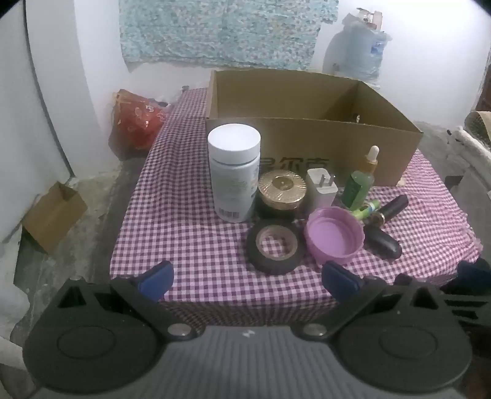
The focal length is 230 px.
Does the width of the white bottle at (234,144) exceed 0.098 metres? No
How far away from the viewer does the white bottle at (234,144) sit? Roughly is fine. 21 centimetres
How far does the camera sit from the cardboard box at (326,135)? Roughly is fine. 26 centimetres
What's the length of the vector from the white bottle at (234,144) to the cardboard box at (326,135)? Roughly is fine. 12 centimetres
